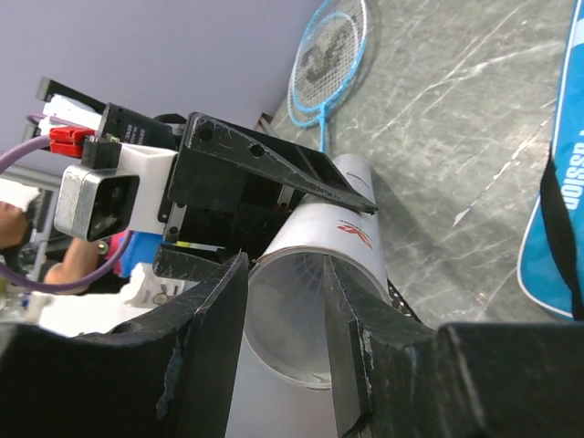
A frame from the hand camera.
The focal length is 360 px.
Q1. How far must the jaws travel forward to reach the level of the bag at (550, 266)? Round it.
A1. 8 cm.

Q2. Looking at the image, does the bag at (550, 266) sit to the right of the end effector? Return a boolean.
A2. True

